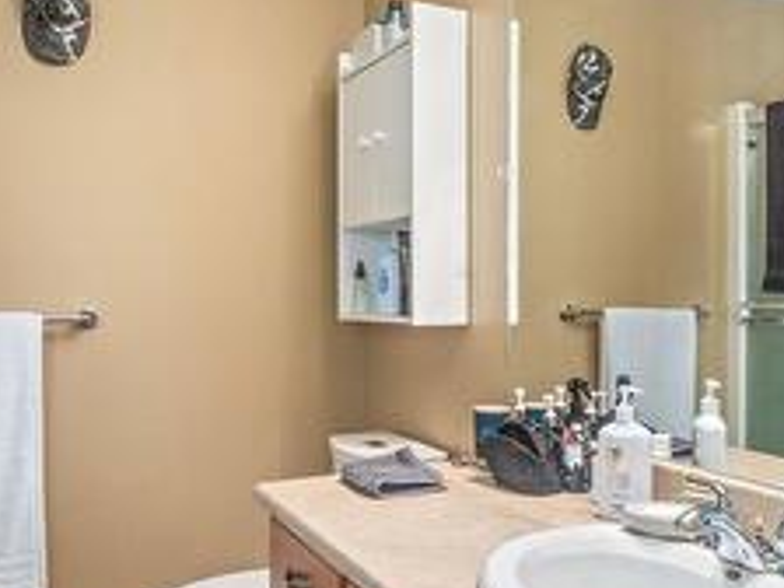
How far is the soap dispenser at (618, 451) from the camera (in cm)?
137.9
